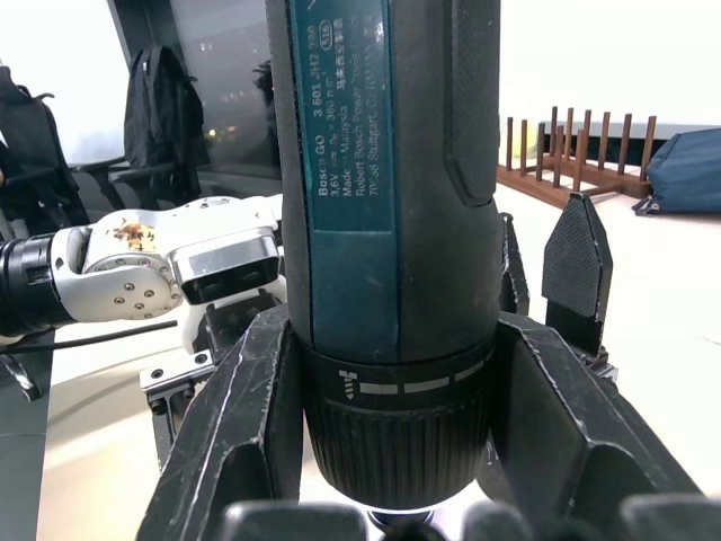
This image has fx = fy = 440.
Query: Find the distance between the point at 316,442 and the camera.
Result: 87 millimeters
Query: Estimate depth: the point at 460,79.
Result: 60 millimeters
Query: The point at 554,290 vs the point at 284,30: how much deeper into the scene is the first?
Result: 140 millimeters
